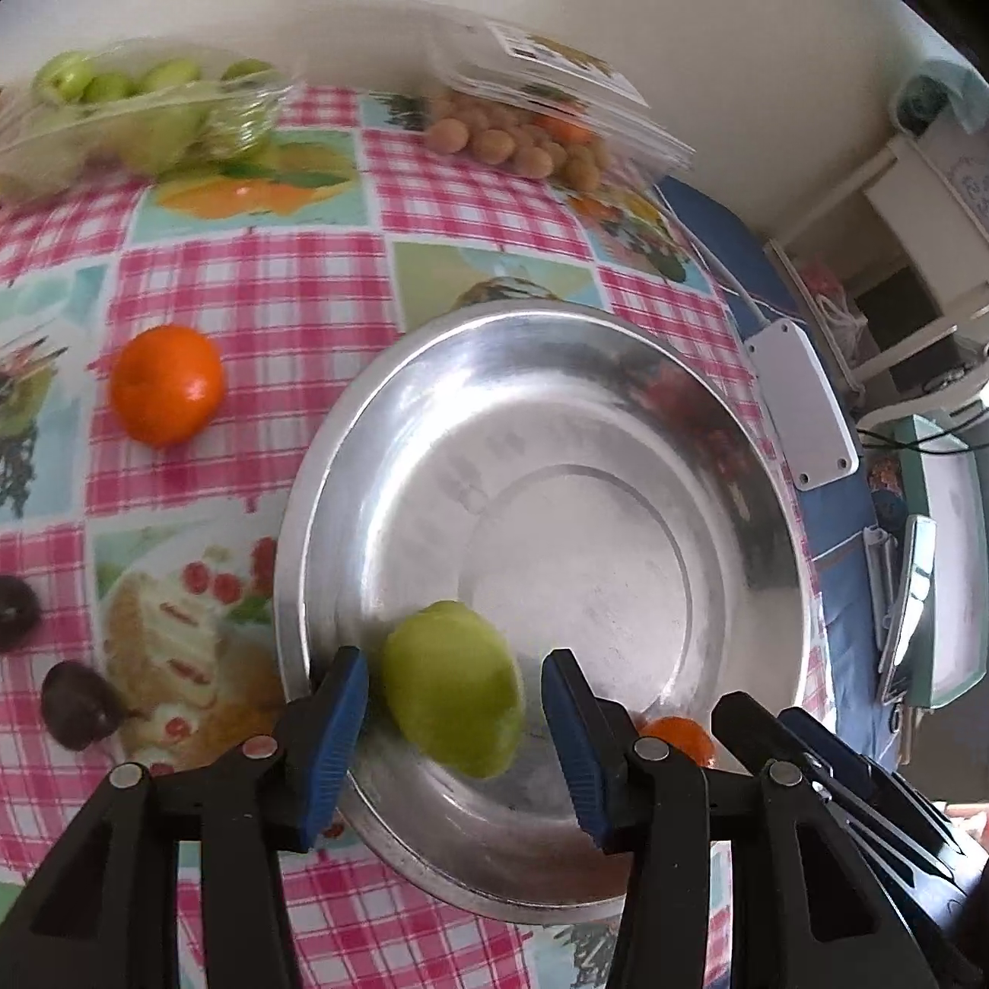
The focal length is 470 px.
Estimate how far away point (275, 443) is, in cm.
15.0
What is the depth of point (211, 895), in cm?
4.1
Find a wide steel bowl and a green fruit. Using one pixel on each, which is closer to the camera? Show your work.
Wide steel bowl: at (596, 357), depth ≈ 17.9 cm
Green fruit: at (453, 688), depth ≈ 12.0 cm
Compare the depths: 12.0 < 17.9
Closer: green fruit
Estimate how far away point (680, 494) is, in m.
0.200
